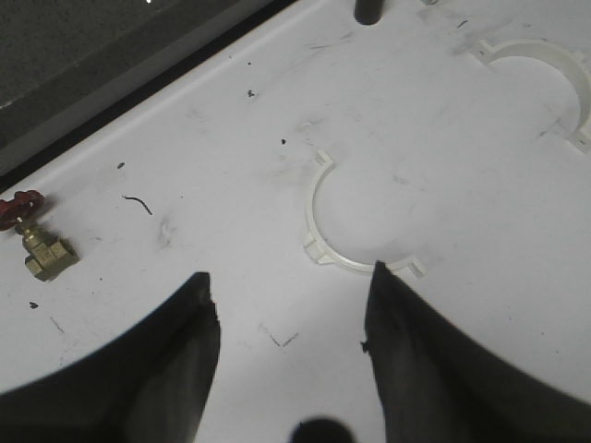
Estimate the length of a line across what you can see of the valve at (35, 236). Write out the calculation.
Physical size ≈ 7.5 cm
Opposite edges: (13, 198), (57, 274)
Apparent size = √((57 − 13)² + (274 − 198)²) = 88 px
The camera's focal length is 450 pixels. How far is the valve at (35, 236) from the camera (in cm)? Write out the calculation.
Depth = focal length × physical size ÷ apparent size = 450 × 7.5 ÷ 88 = 38.4 cm
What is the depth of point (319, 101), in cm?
46.1
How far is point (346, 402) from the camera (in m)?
0.38
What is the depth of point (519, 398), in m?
0.07
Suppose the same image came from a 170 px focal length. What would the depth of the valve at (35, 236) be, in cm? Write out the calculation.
Depth = focal length × physical size ÷ apparent size = 170 × 7.5 ÷ 88 = 14.5 cm
